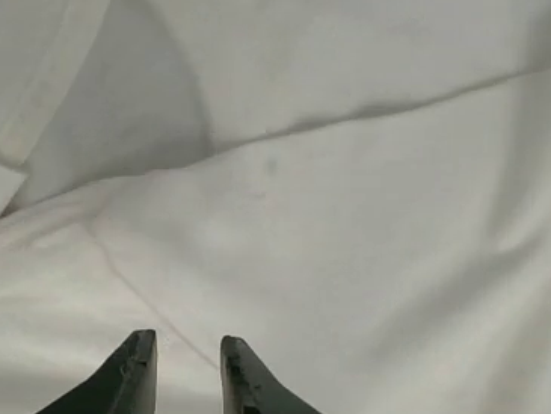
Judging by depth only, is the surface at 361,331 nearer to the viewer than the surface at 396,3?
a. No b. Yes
a. No
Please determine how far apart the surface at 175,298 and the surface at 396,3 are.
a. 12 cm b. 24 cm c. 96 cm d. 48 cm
a. 12 cm
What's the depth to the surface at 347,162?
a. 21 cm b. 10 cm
a. 21 cm
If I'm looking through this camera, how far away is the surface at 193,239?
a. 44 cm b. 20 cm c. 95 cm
b. 20 cm
